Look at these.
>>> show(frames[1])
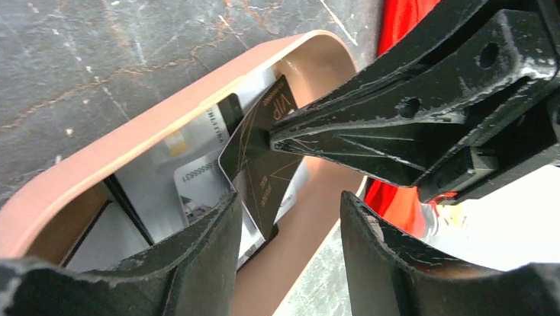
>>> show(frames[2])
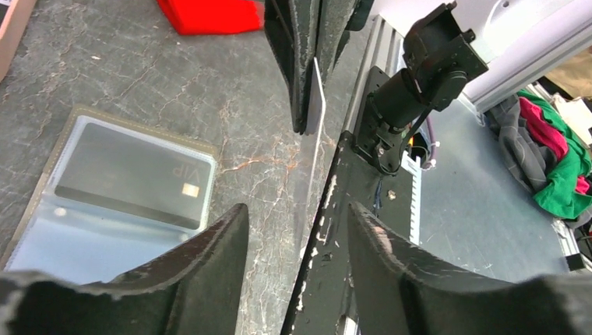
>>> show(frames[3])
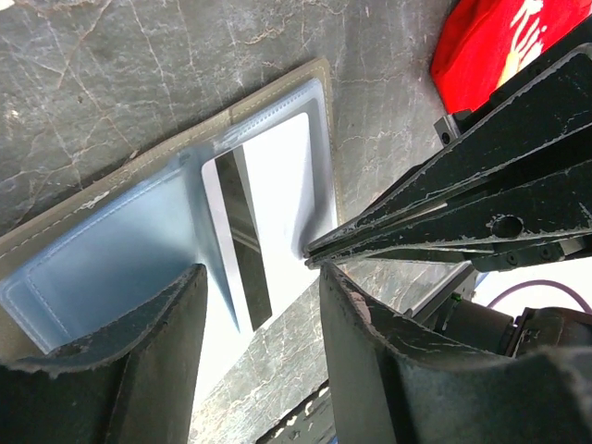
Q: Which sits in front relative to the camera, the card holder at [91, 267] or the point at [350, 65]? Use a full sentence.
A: Of the point at [350, 65] and the card holder at [91, 267], the one nearer the lens is the card holder at [91, 267].
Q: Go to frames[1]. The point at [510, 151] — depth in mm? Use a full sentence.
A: The z-distance from the camera to the point at [510, 151] is 122 millimetres.
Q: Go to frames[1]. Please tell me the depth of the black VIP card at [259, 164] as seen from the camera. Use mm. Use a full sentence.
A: The black VIP card at [259, 164] sits 175 millimetres from the camera.
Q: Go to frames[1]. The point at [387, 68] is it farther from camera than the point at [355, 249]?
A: Yes
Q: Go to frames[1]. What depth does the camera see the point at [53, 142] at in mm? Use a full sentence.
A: The camera is separated from the point at [53, 142] by 120 millimetres.
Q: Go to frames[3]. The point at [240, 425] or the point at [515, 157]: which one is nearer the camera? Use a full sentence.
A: Of the point at [240, 425] and the point at [515, 157], the shallower in depth is the point at [515, 157].
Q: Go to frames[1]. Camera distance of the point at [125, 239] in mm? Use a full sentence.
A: The camera depth at the point at [125, 239] is 128 millimetres.
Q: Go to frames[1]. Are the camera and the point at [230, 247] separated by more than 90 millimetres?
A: Yes
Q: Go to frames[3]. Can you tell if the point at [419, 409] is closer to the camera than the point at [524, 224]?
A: Yes
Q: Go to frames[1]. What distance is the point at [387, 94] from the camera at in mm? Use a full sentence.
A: The distance between the lens and the point at [387, 94] is 132 millimetres.
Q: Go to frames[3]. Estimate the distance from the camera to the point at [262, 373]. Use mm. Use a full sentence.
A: From the lens, the point at [262, 373] is about 209 millimetres away.
